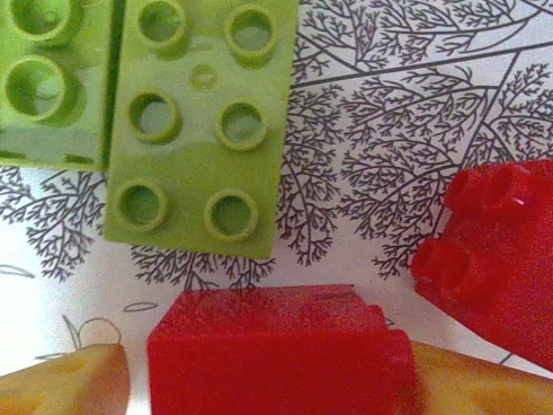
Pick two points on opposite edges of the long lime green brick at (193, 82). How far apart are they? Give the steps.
Physical size ≈ 3.1 cm
Edges: (119, 75), (287, 93)
Size in the image = √((287 - 119)² + (93 - 75)²) = 169 px
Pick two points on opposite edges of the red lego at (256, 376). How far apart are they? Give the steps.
Physical size ≈ 4.6 cm
Edges: (150, 376), (415, 376)
Size in the image = 415 - 150 = 265 px
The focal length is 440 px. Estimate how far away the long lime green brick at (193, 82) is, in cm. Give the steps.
Depth = focal length × physical size / size in the image = 440 × 3.1 / 169 = 8.1 cm
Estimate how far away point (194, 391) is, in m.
0.067
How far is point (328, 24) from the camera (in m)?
0.098
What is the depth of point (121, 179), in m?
0.080
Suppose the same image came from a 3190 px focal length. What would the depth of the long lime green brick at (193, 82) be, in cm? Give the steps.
Depth = focal length × physical size / size in the image = 3190 × 3.1 / 169 = 58.5 cm
